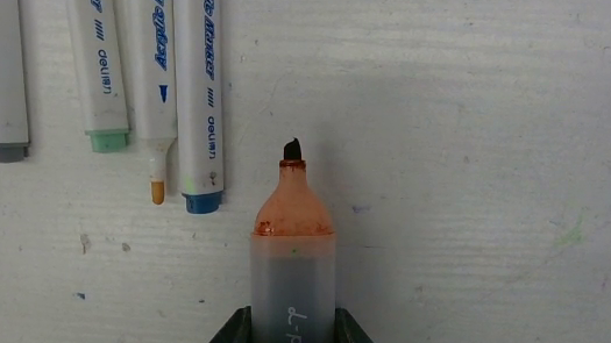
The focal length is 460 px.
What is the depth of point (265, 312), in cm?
12.2
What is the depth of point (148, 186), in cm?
14.8
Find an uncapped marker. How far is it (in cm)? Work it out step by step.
Location: (292, 256)
Opposite edges: (251, 322), (333, 322)
Size in the image = 333 - 251 = 82 px
Real size ≈ 2.2 cm
Depth = focal length · real size / size in the image = 460 · 2.2 / 82 = 12.3 cm
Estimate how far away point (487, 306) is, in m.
0.143
